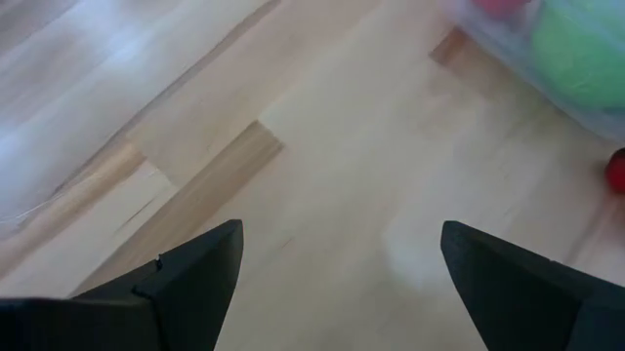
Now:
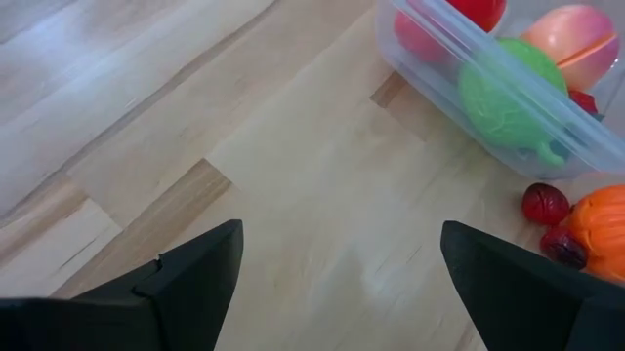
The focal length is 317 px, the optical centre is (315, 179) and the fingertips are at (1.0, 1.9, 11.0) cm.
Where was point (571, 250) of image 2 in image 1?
out of view
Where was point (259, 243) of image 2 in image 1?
[308, 209]
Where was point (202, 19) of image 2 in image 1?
out of view
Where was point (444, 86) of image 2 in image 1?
[516, 40]
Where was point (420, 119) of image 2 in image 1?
[486, 76]
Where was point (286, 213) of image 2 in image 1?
[338, 177]
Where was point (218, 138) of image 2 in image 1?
[269, 100]
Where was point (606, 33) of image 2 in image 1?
out of view
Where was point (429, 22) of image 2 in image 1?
out of view
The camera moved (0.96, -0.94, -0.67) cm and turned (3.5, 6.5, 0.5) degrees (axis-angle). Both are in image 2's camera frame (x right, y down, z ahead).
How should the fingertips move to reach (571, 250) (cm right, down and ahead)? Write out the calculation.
Match in image 1: out of view, so can't triangulate
Depth: about 16.7 cm
Right of the camera: about 13.7 cm
Down from the camera: about 3.8 cm
Offset = (right, down, depth) - fingertips = (13.7, 3.8, 16.7) - (1.0, 1.9, 11.0) = (12.7, 1.9, 5.7) cm
Is that point where the fingertips would close? no
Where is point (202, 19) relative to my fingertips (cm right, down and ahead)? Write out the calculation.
Match in image 1: out of view, so can't triangulate
Depth: about 20.4 cm
Right of the camera = (x - centre x) * depth / focal length = (202 - 315) * 20.4 / 317 = -7.3 cm
Down from the camera = (y - centre y) * depth / focal length = (19 - 179) * 20.4 / 317 = -10.3 cm
Offset = (right, down, depth) - fingertips = (-7.3, -10.3, 20.4) - (1.0, 1.9, 11.0) = (-8.3, -12.2, 9.4) cm
Is that point where the fingertips would close? no
